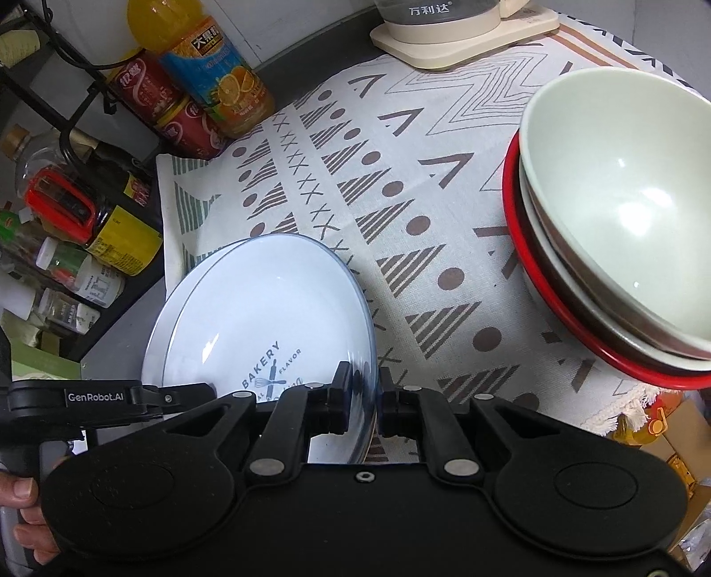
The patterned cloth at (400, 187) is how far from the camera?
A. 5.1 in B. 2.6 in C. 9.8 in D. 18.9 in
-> C
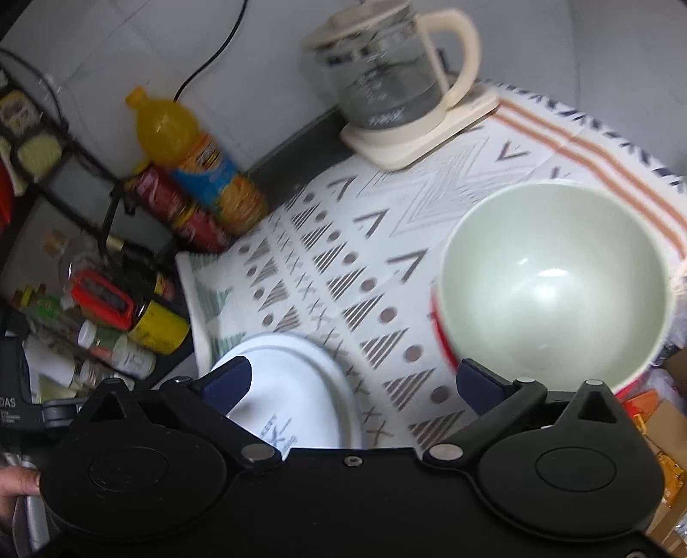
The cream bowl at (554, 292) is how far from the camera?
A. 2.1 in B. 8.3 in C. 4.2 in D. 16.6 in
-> B
